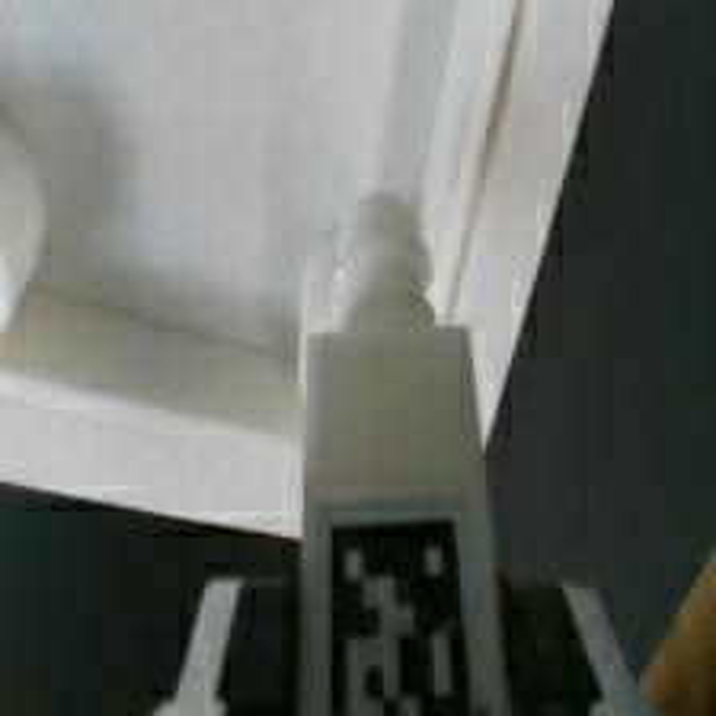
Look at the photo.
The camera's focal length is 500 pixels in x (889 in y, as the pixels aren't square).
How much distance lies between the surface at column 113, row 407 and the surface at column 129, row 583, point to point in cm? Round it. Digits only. 9
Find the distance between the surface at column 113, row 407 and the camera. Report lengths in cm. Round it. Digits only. 15
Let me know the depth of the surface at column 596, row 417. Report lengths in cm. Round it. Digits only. 21
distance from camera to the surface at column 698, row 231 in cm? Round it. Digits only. 18
